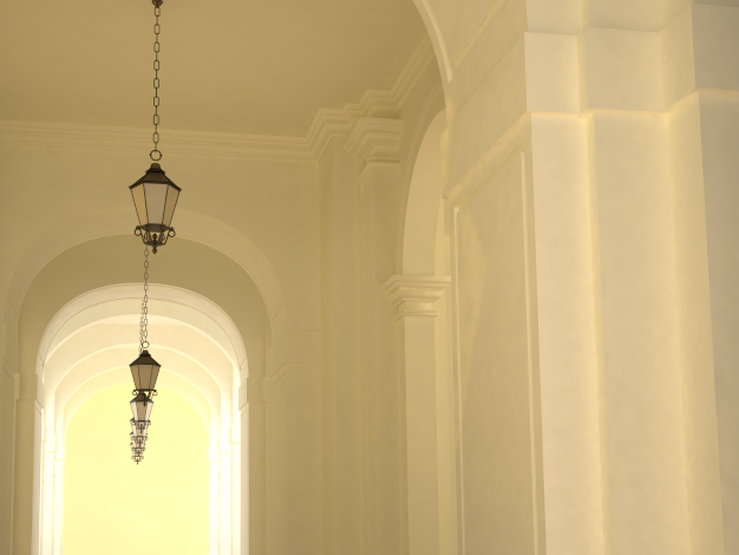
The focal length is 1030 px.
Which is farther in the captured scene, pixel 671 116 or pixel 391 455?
pixel 391 455

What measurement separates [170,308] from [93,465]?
56.7ft

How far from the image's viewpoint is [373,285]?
1227cm

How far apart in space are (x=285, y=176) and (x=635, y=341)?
9.38 metres

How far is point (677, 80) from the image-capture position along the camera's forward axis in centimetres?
538

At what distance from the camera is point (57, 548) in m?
32.0

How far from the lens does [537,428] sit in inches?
203

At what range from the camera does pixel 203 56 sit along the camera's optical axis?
11.7 meters

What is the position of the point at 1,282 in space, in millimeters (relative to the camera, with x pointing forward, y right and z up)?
(12949, -4649, -64)

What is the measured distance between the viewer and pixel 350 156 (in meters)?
13.3

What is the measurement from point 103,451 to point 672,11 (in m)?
35.6

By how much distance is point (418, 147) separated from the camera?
11412 millimetres

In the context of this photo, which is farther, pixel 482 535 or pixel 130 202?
pixel 130 202

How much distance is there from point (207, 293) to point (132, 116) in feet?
17.6

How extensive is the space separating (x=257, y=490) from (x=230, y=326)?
3.01 m

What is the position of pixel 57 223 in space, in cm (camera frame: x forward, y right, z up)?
(1330, -402, 69)

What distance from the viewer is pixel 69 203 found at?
13.4 metres

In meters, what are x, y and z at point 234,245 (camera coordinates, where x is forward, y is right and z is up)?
(14.47, -1.89, 0.44)

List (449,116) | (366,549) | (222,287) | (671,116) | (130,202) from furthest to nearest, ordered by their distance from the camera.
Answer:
(222,287), (130,202), (366,549), (449,116), (671,116)

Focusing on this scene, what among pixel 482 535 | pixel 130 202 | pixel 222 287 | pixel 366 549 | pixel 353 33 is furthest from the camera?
pixel 222 287

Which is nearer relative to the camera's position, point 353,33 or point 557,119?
point 557,119

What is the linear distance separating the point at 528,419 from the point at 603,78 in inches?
70.0

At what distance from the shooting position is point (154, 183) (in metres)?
9.82
